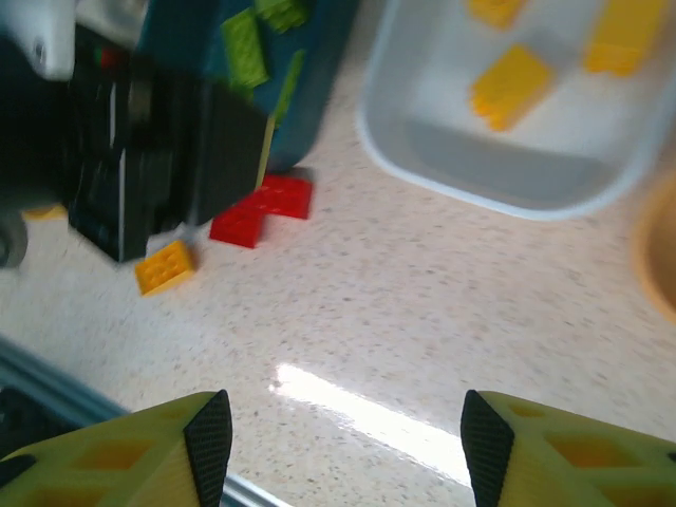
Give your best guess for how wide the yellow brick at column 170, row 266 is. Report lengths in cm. Approximately 3.6 cm.
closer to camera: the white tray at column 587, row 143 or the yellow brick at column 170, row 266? The white tray is closer.
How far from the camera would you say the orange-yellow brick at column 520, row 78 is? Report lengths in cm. 25.2 cm, roughly.
